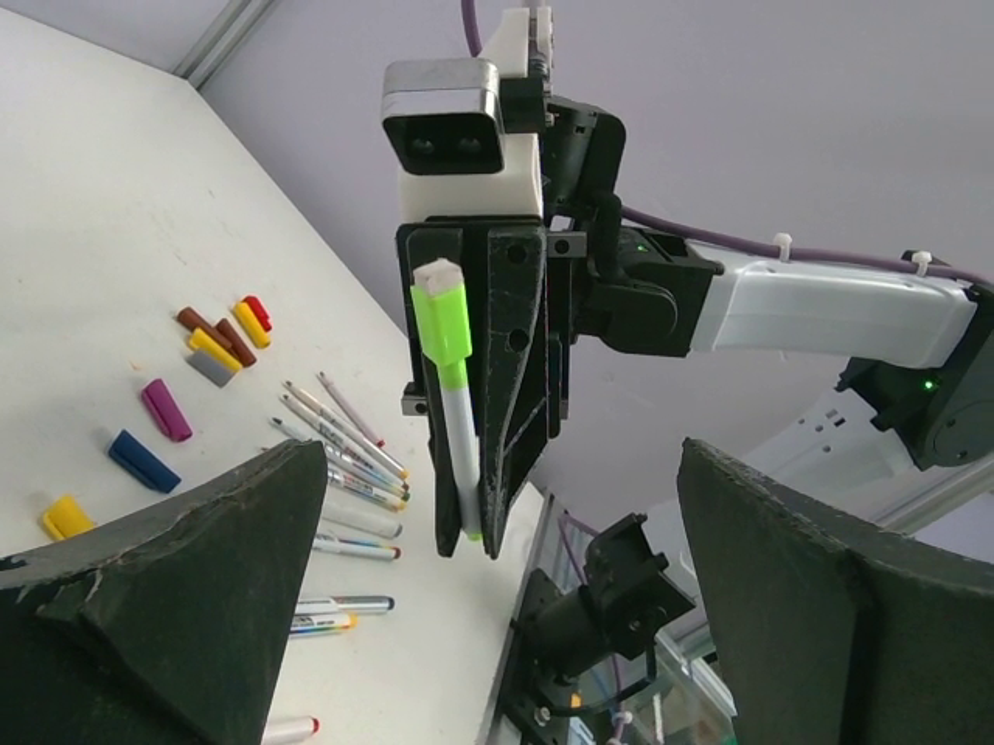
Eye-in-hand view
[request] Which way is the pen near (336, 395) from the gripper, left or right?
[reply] From what I can see, left.
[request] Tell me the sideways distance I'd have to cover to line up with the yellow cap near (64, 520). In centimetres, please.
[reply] Estimate: 19.7 cm left.
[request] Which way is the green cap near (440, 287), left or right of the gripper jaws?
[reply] Left, as far as I can tell.
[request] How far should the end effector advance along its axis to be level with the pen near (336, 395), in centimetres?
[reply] Close to 25.2 cm.
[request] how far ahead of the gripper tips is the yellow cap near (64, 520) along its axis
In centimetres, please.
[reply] Looks like 4.1 cm.
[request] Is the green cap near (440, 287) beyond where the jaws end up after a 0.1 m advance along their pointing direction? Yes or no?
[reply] no
